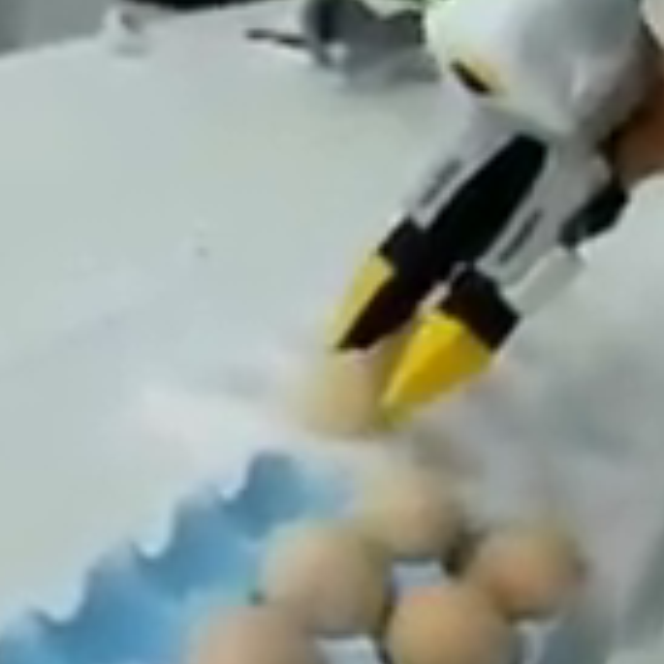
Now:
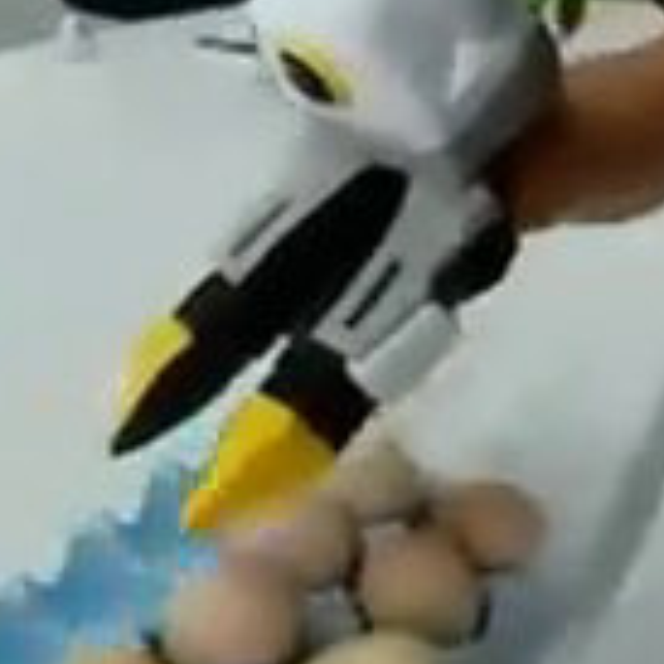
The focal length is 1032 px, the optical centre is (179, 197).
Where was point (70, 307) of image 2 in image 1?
[106, 317]
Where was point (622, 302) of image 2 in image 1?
out of view
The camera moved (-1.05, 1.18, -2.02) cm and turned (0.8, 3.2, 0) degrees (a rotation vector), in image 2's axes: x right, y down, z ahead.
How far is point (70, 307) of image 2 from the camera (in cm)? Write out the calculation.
In image 1: (106, 317)
Lens distortion: small
Corrected for the turn = (106, 317) rotated by (-0.8, -3.2, 0) degrees = (48, 332)
Shift in y = 332 − 307 = 25 px
Pixels from centre = 332 − 197 = 135 px
Depth = (focal length × move down − pixels from centre × move ahead) / shift = (1032 × 1.18 − 135 × (-2.02)) / 25 = (1217.76 − (-272.7)) / 25 = 1490.46 / 25 = 59.6 cm
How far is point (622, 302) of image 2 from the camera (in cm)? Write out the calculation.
In image 1: out of view, so can't triangulate
Depth ≈ 59.8 cm
